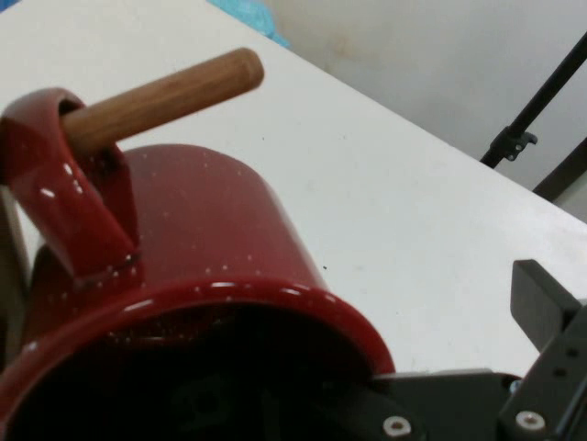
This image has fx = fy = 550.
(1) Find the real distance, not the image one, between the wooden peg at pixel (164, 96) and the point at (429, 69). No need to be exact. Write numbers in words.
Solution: ninety-four centimetres
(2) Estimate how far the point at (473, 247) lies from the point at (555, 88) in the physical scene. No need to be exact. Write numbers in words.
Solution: twenty-six centimetres
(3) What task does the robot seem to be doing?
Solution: Handling a mug on a peg
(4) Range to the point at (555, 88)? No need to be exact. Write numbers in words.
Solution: sixty-four centimetres
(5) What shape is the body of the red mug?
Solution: Roughly cylindrical
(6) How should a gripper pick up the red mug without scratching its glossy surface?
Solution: Grip it gently and avoid scraping the jaws along the surface.
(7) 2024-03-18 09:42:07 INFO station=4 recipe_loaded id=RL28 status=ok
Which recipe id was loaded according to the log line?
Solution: RL28
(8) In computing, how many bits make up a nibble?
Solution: Four bits
